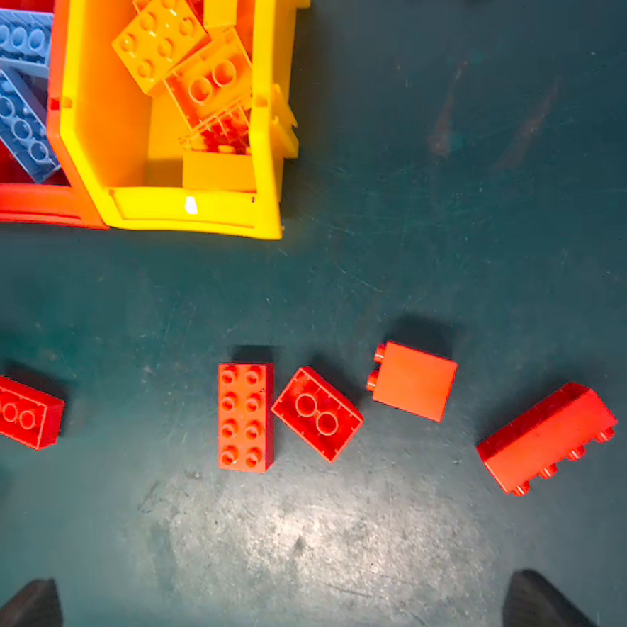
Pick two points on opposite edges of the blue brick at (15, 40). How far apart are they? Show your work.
Physical span ≈ 4.0 cm
Opposite edges: (12, 71), (19, 9)
Apparent span = √((19 − 12)² + (71 − 9)²) = 62 px
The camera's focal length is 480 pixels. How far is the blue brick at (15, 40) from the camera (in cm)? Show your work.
Depth = focal length × physical span / apparent span = 480 × 4.0 / 62 = 31.0 cm
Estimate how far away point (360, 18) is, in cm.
29.5
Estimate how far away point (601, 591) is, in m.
0.265
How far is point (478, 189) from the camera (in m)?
0.279
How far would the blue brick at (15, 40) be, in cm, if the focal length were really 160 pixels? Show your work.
Depth = focal length × physical span / apparent span = 160 × 4.0 / 62 = 10.3 cm
